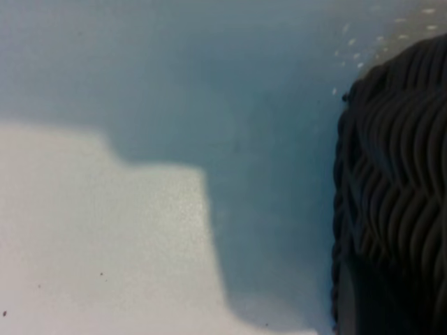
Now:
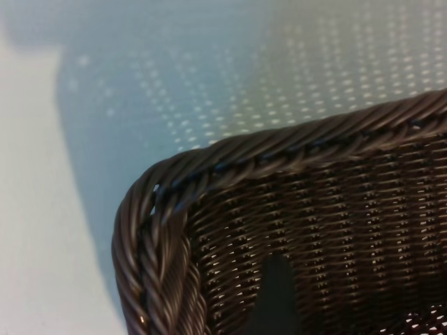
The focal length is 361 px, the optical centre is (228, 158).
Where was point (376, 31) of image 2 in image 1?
out of view
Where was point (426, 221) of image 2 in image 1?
out of view
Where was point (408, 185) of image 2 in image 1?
out of view
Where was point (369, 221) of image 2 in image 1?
out of view
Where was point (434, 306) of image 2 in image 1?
out of view
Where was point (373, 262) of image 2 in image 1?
out of view
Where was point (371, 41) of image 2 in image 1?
out of view
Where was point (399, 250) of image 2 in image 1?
out of view
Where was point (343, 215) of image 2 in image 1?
out of view
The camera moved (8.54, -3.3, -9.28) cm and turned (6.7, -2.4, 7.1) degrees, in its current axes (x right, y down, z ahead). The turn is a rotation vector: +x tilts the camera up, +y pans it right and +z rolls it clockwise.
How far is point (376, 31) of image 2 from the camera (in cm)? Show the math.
Match in image 1: out of view, so can't triangulate
Depth by eye ≈ 26.3 cm
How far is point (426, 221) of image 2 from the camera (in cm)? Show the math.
Match in image 1: out of view, so can't triangulate
Depth by eye ≈ 28.5 cm
